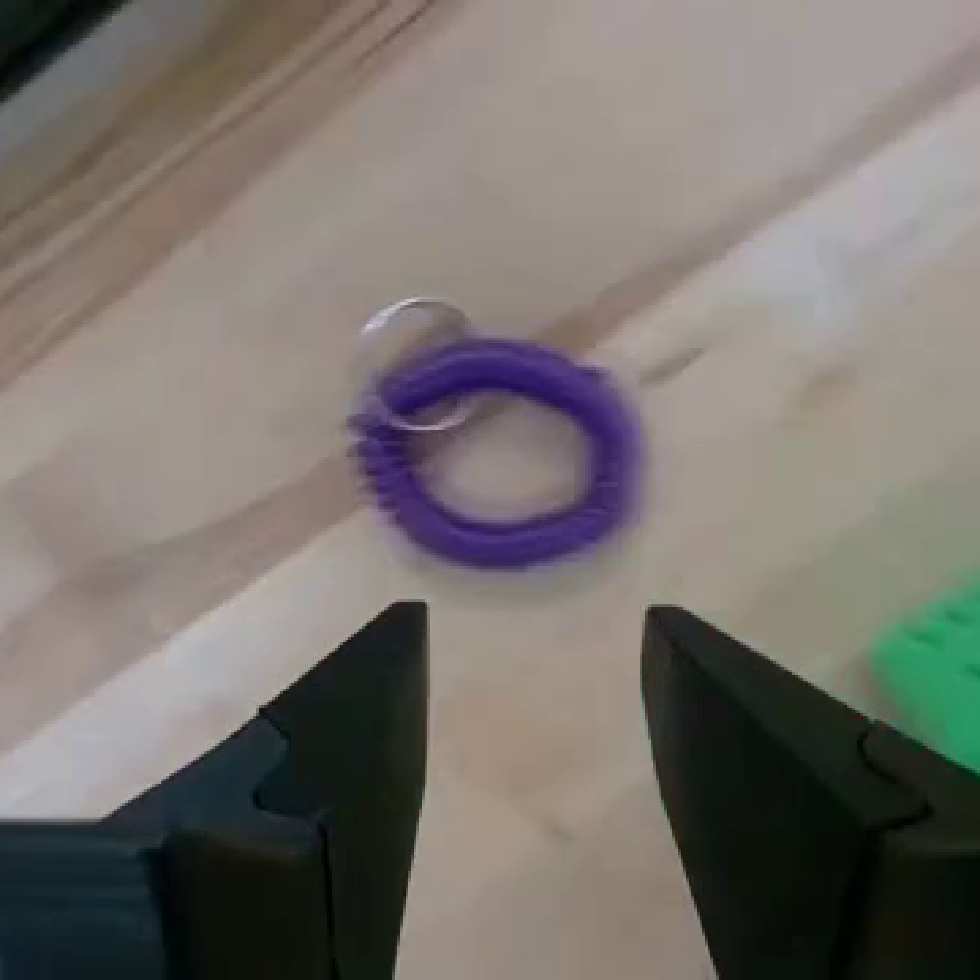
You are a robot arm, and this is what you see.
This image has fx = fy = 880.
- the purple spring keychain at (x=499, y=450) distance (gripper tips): 6.5 cm.
